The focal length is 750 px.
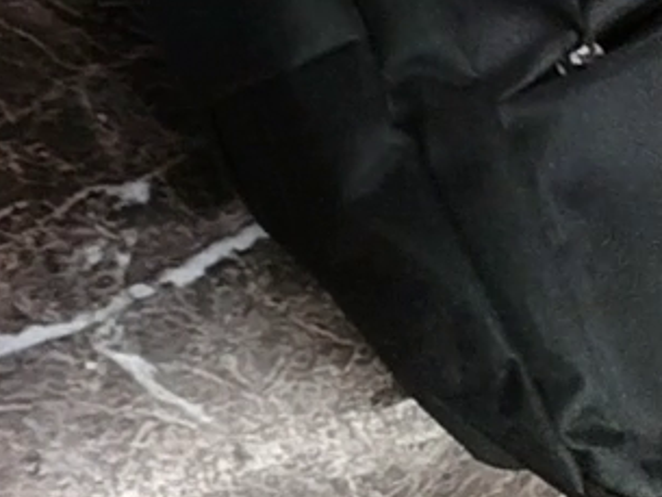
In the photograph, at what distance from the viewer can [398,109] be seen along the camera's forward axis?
0.128 meters

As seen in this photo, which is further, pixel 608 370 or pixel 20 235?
pixel 20 235

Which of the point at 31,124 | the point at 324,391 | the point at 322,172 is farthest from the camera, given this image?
the point at 324,391

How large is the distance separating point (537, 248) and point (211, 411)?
104 mm

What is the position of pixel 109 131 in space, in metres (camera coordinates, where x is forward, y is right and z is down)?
(0.182, -0.056, -0.029)

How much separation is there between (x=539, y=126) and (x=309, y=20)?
0.047 meters

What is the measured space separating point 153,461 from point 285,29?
12.3 cm

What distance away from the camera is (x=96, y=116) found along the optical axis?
0.591 feet

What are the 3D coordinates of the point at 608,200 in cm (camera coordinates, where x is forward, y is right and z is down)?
(14.1, 5.5, -0.9)

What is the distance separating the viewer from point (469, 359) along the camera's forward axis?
5.44 inches

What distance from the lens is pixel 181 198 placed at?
19.2 cm

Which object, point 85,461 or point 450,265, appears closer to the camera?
point 450,265

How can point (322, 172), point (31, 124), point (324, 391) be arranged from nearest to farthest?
1. point (322, 172)
2. point (31, 124)
3. point (324, 391)

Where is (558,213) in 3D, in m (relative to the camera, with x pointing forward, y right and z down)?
(0.138, 0.043, -0.006)

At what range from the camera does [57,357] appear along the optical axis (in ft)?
0.584

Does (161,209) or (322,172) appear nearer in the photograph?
(322,172)

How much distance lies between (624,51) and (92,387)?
5.84 inches

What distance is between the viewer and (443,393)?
14.7 cm

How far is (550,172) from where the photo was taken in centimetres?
13.6

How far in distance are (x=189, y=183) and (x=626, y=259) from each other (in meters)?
0.110

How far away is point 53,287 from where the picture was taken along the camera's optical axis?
0.177 meters

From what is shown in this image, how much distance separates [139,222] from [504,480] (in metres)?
0.154

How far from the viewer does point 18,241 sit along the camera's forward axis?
17.2 cm
